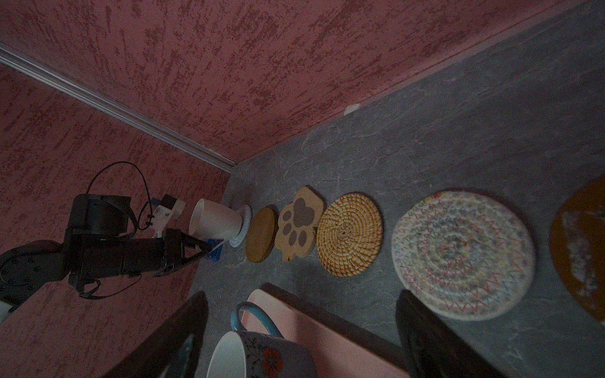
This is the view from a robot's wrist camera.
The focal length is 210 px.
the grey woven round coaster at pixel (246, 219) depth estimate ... 530mm
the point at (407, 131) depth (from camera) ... 279mm
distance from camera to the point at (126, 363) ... 60mm
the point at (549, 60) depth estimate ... 192mm
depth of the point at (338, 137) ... 387mm
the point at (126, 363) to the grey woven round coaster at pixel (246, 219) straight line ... 478mm
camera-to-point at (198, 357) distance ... 87mm
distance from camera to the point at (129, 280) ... 626mm
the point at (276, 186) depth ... 492mm
